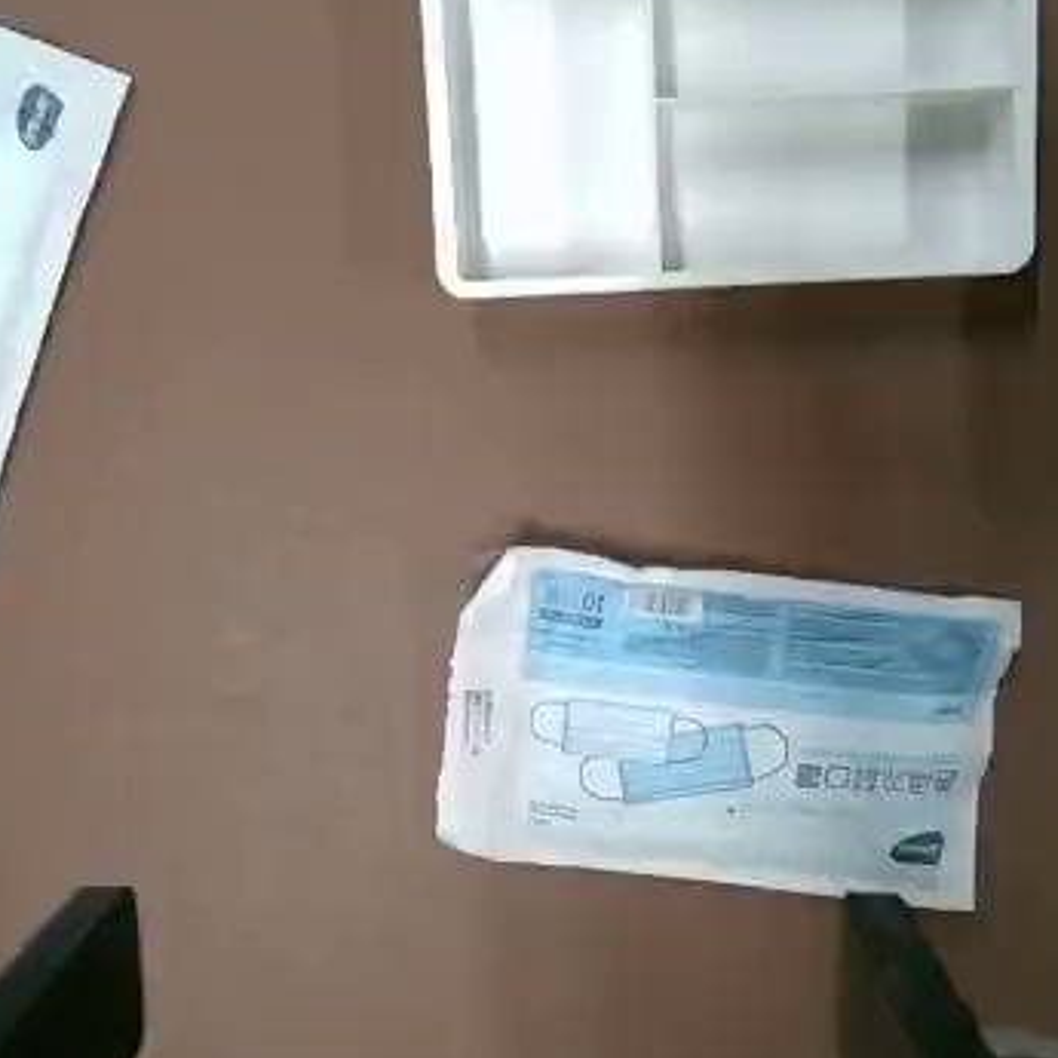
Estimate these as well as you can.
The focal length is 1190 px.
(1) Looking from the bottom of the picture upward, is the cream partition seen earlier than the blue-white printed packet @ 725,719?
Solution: no
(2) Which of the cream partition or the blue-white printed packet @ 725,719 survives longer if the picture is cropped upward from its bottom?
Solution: the cream partition
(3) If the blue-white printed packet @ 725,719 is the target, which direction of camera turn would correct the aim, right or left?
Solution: right
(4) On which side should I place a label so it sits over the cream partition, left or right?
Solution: right
